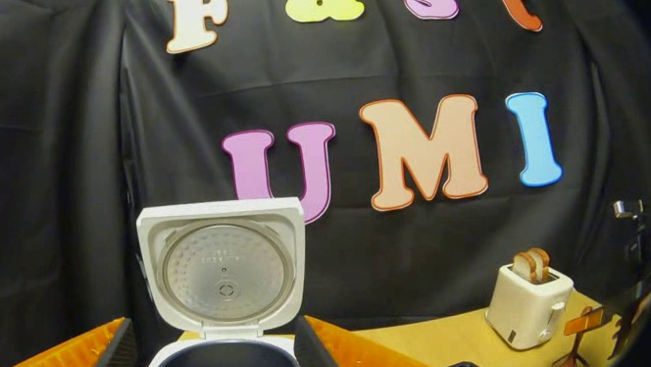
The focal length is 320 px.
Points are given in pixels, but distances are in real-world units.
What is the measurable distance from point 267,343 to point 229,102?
2.428ft

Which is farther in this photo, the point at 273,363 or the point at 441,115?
the point at 441,115

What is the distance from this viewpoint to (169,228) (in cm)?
38.6

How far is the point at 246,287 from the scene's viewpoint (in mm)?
433

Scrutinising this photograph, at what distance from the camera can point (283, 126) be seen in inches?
33.84

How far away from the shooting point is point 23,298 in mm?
370

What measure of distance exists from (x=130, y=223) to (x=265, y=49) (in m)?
0.715

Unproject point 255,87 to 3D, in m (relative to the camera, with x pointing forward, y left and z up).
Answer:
(0.861, 0.191, 0.318)

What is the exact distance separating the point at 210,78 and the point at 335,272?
74.7 centimetres

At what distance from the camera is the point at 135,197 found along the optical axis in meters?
0.768

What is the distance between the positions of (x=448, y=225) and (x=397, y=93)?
425mm

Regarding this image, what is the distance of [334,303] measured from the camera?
853mm

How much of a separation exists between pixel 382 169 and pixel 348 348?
74.2 cm

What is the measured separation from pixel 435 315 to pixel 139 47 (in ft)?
4.471

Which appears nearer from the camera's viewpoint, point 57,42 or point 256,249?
point 256,249

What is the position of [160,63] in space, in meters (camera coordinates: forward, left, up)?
(0.859, 0.515, 0.464)

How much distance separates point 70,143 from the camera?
23.24 inches

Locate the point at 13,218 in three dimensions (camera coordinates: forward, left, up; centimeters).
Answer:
(38.6, 60.4, -8.6)

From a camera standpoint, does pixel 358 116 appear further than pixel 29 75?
Yes

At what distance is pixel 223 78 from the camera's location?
865mm

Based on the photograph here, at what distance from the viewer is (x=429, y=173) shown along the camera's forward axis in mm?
833

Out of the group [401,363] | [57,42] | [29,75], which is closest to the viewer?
[401,363]

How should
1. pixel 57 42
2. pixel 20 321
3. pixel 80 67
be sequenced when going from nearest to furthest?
pixel 20 321 < pixel 57 42 < pixel 80 67
